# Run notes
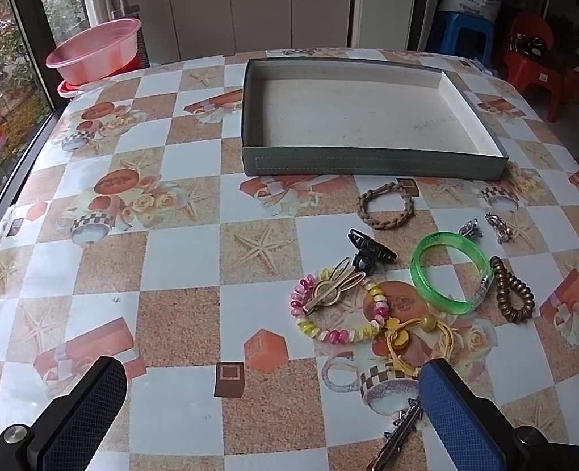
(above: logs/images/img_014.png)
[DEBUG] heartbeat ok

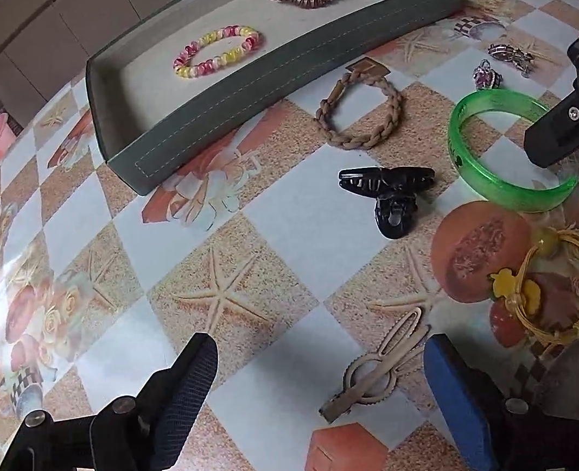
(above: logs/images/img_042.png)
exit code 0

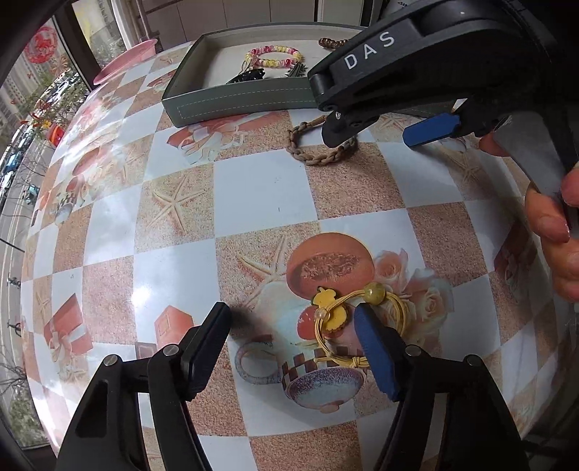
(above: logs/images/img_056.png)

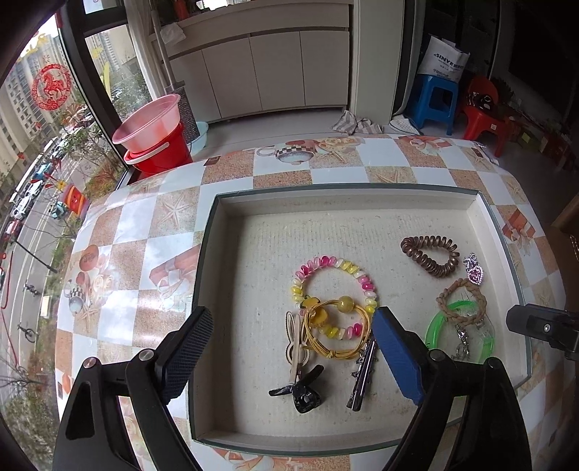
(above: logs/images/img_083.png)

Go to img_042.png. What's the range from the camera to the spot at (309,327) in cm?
About 13 cm.
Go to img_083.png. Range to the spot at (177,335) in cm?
Around 8 cm.
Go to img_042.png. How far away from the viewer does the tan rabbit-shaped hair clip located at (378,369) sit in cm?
12 cm.
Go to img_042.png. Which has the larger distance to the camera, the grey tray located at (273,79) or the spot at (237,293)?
It would be the grey tray located at (273,79).
